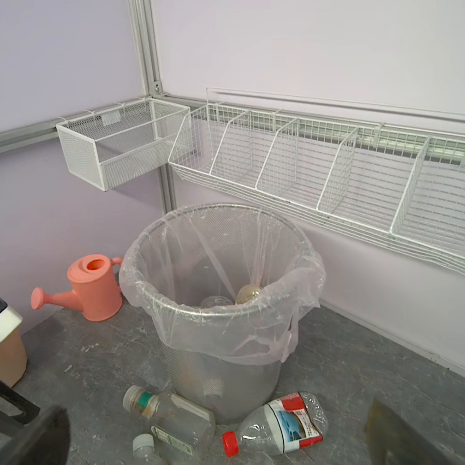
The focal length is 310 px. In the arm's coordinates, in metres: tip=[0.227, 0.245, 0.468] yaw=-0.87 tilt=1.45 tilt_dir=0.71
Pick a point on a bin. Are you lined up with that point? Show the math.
Bin: at (220, 315)
Going straight down, the gripper lands: below the image
Offset right in the image ≈ -0.002 m
Offset up in the image ≈ 0.212 m
Image right, in the arm's axes = (cos(yaw), sin(yaw)) = (cos(-0.87), sin(-0.87)) = (0.645, -0.764)
Image up, in the arm's axes = (-sin(yaw), cos(yaw)) = (0.764, 0.645)
Move = offset right · image right + offset up · image up = -0.002 · (0.645, -0.764) + 0.212 · (0.764, 0.645) = (0.161, 0.138) m
New position = tip + move = (0.227, 0.245) + (0.161, 0.138) = (0.388, 0.383) m
Length of the move = √(0.161² + 0.138²) = 0.212 m
Lined up (within 0.02 m)? 0.212 ≥ 0.02, so no
